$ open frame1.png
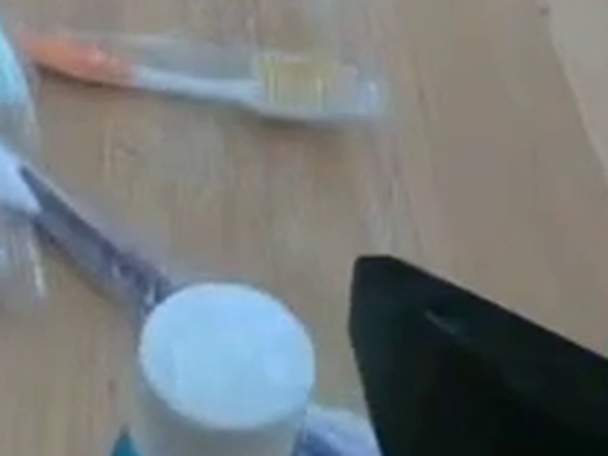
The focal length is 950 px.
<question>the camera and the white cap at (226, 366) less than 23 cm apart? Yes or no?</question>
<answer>Yes.</answer>
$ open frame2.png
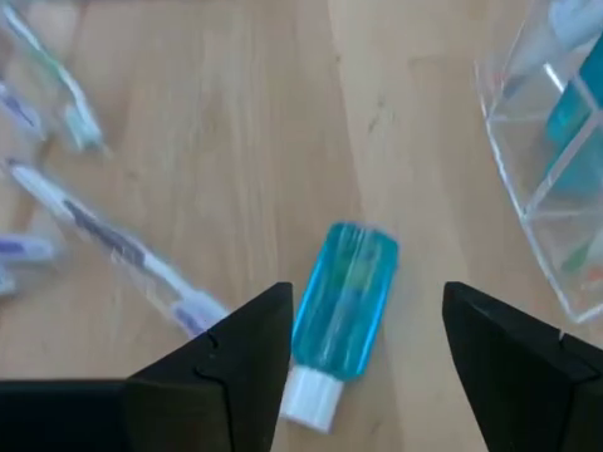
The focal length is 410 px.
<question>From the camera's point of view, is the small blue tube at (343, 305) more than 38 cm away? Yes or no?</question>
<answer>No.</answer>
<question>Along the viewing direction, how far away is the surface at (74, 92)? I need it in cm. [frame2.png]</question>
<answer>The surface at (74, 92) is at a depth of 27.9 cm.</answer>
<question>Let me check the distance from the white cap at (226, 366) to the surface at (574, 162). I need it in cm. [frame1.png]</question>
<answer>The real-world distance between the white cap at (226, 366) and the surface at (574, 162) is approximately 19.3 cm.</answer>
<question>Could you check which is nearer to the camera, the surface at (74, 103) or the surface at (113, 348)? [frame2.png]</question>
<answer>When the surface at (74, 103) and the surface at (113, 348) are compared by distance to the camera, the closer is the surface at (113, 348).</answer>
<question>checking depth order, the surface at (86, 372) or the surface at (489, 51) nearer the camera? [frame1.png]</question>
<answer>Checking the surface at (86, 372) against the surface at (489, 51), the one with less depth is the surface at (86, 372).</answer>
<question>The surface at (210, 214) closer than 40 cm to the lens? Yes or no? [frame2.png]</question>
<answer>Yes.</answer>
